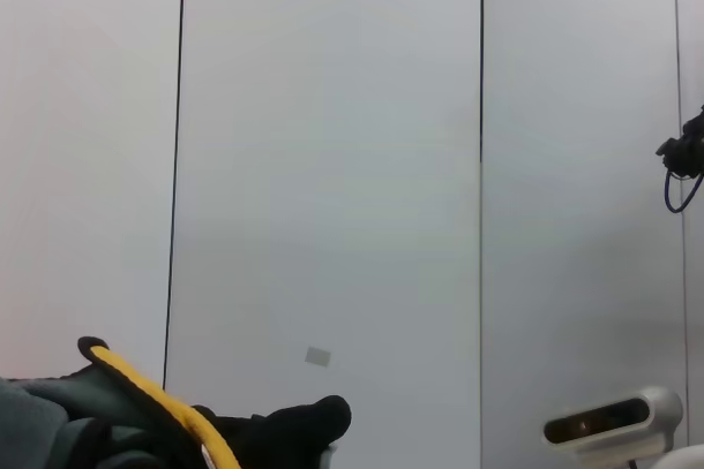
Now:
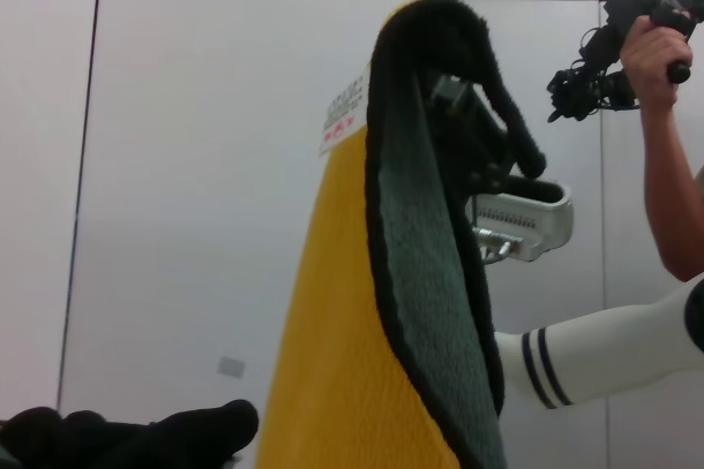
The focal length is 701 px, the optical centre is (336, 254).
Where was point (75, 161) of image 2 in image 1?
[169, 166]
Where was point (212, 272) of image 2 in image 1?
[297, 266]
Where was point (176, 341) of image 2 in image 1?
[266, 331]
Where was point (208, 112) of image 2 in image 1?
[289, 113]
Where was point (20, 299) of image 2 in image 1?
[127, 295]
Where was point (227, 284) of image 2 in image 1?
[312, 277]
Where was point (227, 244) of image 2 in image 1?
[310, 240]
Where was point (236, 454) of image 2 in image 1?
[331, 444]
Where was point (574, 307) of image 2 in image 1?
[654, 283]
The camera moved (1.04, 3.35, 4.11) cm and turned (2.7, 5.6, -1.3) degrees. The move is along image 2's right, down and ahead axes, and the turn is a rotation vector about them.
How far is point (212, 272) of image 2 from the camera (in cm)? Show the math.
In image 1: (297, 266)
Lens distortion: small
Without the rotation = (297, 266) rotated by (-2.7, -5.6, 1.3) degrees = (227, 298)
Disparity in y = 298 − 272 = 26 px
Pixels from centre = 298 − 254 = 44 px
Depth = (focal length × move down − pixels from centre × move ahead) / disparity = (701 × 3.35 − 44 × 4.11) / 26 = (2348.35 − 180.84) / 26 = 2167.51 / 26 = 83.4 cm
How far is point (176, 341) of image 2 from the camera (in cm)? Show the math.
In image 1: (266, 331)
Lens distortion: small
Without the rotation = (266, 331) rotated by (-2.7, -5.6, 1.3) degrees = (193, 364)
Disparity in y = 364 − 341 = 23 px
Pixels from centre = 364 − 254 = 110 px
Depth = (focal length × move down − pixels from centre × move ahead) / disparity = (701 × 3.35 − 110 × 4.11) / 23 = (2348.35 − 452.1) / 23 = 1896.25 / 23 = 82.4 cm
